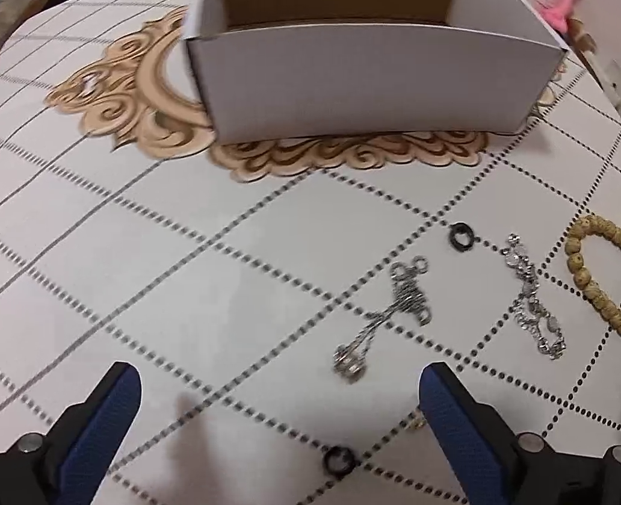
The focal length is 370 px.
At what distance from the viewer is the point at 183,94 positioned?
0.661 feet

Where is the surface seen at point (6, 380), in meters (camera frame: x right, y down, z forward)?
(-0.153, 0.065, 0.132)

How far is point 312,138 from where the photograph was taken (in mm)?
188

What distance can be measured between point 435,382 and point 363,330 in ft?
0.17

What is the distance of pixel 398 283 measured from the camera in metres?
0.16

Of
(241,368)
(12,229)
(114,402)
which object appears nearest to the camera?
(114,402)

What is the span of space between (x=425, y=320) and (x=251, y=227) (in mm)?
88

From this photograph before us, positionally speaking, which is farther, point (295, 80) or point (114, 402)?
point (295, 80)

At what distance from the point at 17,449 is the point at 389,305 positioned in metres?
0.14

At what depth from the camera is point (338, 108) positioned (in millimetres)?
168

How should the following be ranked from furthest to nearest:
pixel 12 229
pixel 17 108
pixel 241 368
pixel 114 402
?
pixel 17 108 → pixel 12 229 → pixel 241 368 → pixel 114 402

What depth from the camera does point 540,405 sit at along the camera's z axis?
13.8cm

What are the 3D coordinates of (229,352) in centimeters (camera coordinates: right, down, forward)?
(-3.3, 4.1, 14.5)

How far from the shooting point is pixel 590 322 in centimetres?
15.3

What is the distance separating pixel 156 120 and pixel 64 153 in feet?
0.21

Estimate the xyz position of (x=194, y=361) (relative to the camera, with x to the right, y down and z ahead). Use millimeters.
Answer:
(-48, 45, 143)

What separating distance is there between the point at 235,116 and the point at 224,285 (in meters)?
0.08

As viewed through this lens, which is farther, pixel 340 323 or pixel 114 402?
pixel 340 323

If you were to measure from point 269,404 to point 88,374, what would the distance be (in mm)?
83

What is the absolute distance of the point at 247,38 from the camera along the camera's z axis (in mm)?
123

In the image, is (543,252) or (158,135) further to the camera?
(158,135)

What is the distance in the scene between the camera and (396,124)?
18.5 centimetres

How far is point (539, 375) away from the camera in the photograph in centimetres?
14.3
